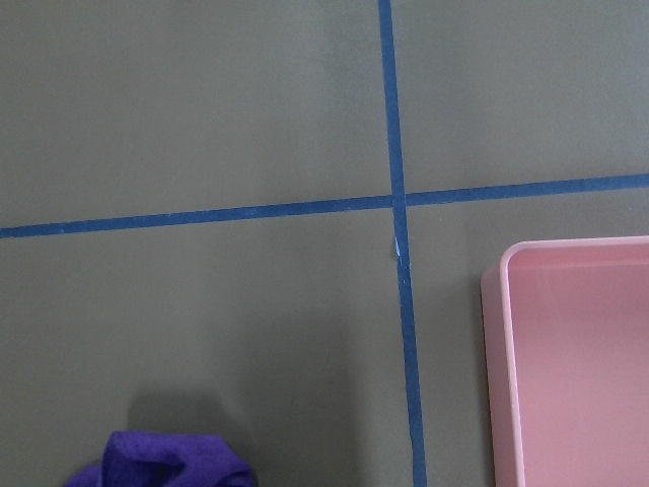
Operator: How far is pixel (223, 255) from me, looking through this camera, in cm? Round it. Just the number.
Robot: 39
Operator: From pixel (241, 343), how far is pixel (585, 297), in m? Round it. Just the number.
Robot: 0.27
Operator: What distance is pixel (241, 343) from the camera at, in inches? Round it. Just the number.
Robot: 15
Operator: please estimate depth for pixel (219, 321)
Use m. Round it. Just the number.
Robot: 0.38
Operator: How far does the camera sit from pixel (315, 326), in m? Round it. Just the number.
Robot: 0.37
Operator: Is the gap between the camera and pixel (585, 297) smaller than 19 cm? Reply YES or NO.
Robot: NO.
